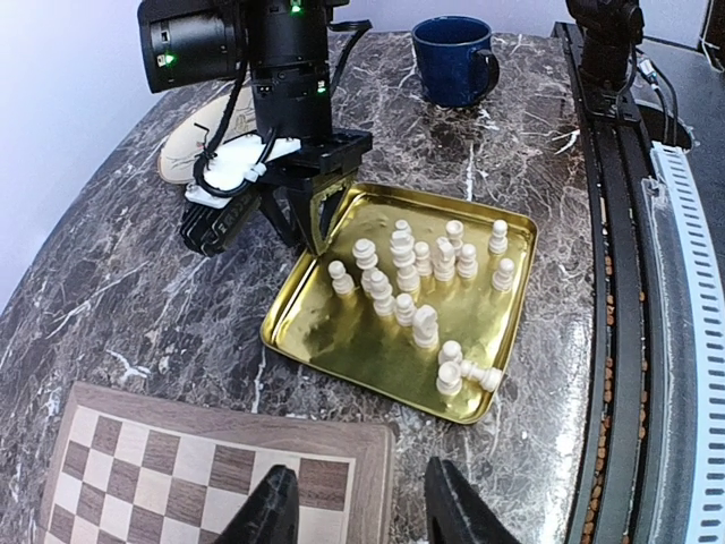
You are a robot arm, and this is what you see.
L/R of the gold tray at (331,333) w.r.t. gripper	Left.
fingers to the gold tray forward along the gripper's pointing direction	18.3 centimeters.
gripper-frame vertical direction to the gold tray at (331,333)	Down.
